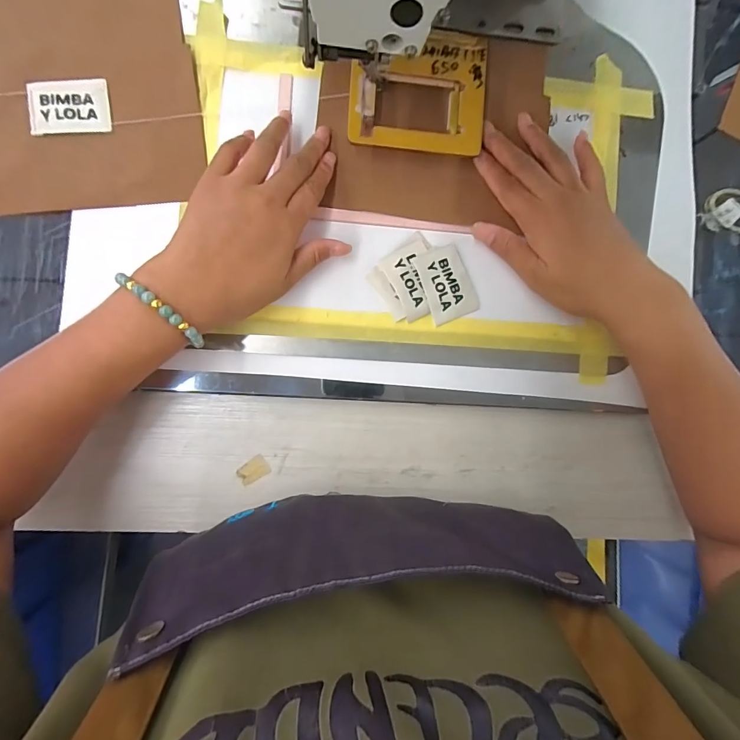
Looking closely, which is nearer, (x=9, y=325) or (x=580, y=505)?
(x=9, y=325)

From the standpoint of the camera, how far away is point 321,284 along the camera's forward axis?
1.046 ft

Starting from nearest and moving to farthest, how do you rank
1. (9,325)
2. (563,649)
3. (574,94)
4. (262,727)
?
(262,727), (563,649), (9,325), (574,94)

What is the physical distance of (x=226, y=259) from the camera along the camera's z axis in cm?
26.2

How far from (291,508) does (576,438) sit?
0.833 ft

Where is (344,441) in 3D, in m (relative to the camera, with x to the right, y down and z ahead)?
(-0.021, 0.061, 0.338)

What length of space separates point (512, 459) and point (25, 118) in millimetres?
475

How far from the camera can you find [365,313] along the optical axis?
32.1cm

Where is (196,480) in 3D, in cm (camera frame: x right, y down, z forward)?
(-14.3, 9.1, 32.7)

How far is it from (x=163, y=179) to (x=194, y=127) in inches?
1.97

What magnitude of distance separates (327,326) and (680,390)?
0.868ft

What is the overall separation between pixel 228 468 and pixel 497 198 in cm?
31.0

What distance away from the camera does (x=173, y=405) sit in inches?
12.78

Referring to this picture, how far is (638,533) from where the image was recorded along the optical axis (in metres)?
0.351

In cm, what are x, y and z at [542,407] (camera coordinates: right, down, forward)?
(15.2, 3.3, 35.1)

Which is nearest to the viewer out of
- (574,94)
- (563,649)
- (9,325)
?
(563,649)

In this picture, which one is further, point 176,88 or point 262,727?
point 176,88

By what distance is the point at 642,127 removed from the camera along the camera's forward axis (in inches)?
13.67

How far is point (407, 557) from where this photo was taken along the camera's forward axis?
0.202m

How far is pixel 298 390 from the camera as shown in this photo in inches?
12.74

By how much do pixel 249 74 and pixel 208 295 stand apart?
0.650ft

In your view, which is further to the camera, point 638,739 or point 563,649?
point 563,649

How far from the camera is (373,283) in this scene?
32.1cm
